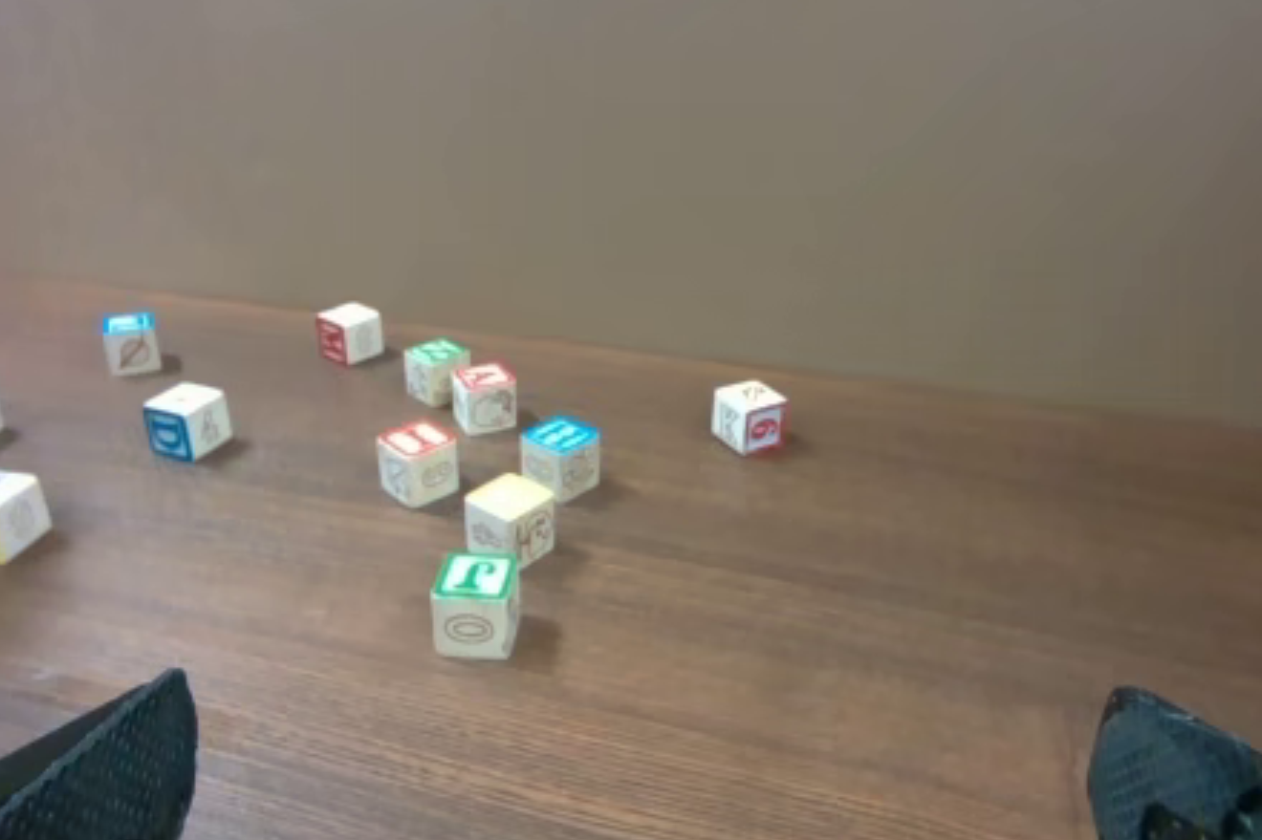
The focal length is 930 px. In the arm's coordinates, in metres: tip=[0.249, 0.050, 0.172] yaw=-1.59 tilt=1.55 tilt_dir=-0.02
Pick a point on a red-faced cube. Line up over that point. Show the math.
Red-faced cube: at (747, 405)
Spot straight below the gripper: below the image
Error right in the image ≈ 0.058 m
Error up in the image ≈ 0.393 m
Image right, in the arm's axes = (cos(yaw), sin(yaw)) = (cos(-1.59), sin(-1.59)) = (-0.019, -1.000)
Image up, in the arm's axes = (-sin(yaw), cos(yaw)) = (1.000, -0.019)
Move = error right × image right + error up × image up = 0.058 × (-0.019, -1.000) + 0.393 × (1.000, -0.019) = (0.392, -0.065) m
New position = tip + move = (0.249, 0.050) + (0.392, -0.065) = (0.641, -0.015) m
Distance to move = √(0.392² + (-0.065)²) = 0.397 m
Lined up already (within 0.02 m)? 0.397 ≥ 0.02, so no
